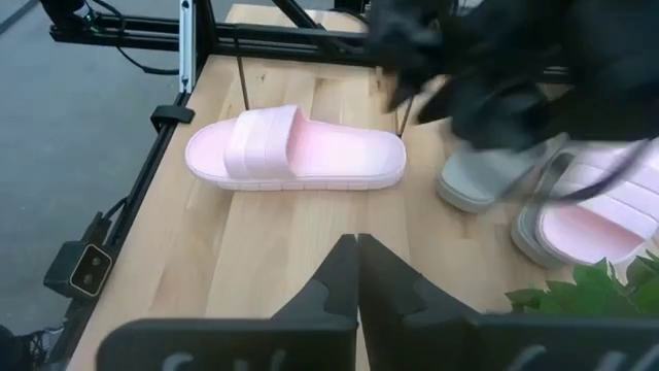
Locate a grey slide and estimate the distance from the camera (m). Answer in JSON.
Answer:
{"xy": [484, 175], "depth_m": 0.437}

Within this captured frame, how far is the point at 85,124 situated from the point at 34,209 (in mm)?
491

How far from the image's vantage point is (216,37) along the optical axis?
60.4 cm

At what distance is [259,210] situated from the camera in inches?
14.74

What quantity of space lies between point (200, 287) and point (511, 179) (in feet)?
1.33

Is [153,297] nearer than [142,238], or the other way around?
[153,297]

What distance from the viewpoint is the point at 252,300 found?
1.038 feet

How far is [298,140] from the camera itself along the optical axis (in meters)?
0.38

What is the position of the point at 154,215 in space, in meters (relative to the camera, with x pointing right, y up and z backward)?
(-0.214, -0.034, -0.413)

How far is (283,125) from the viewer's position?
1.190 feet

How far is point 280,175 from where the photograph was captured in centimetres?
35.8

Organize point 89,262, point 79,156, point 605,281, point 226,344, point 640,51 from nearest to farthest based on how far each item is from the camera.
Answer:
point 226,344, point 640,51, point 605,281, point 89,262, point 79,156

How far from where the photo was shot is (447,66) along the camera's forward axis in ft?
0.85

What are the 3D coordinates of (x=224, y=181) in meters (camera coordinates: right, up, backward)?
(-0.112, 0.007, -0.365)

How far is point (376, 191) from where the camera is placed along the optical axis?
0.40m

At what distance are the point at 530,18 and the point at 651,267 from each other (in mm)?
222

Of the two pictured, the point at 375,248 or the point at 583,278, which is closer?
the point at 375,248

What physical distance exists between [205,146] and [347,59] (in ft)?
1.12
